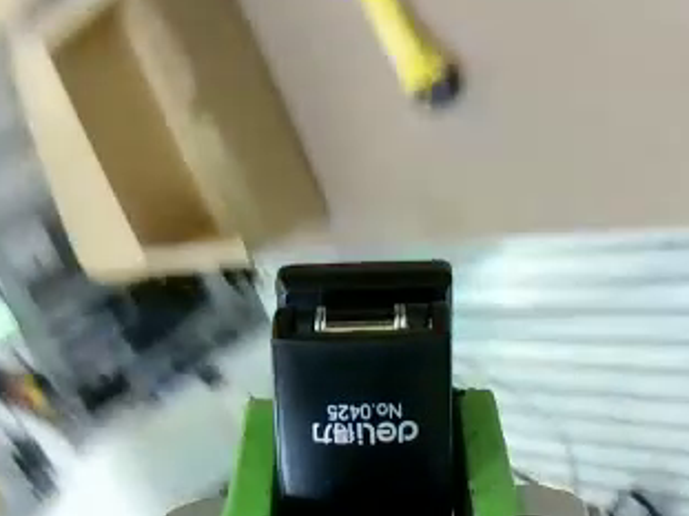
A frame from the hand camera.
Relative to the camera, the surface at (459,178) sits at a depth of 535 mm.
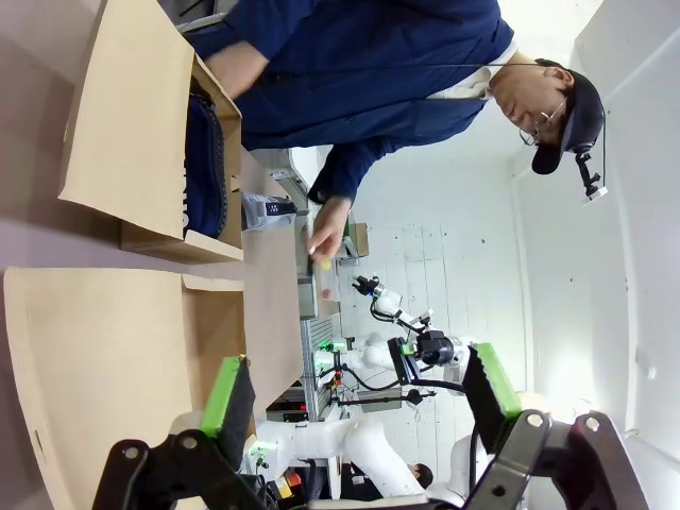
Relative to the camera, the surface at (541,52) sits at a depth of 2099 mm.
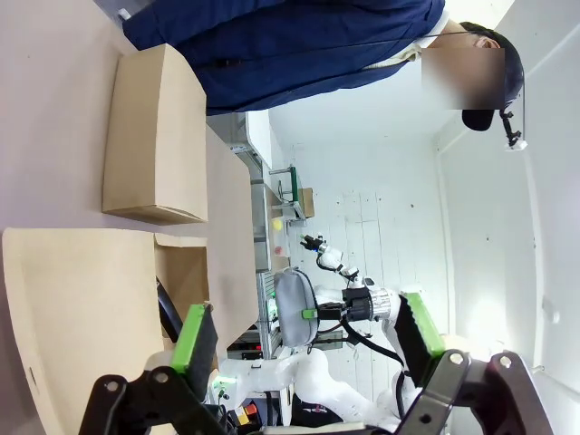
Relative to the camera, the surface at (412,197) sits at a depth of 3497 mm.
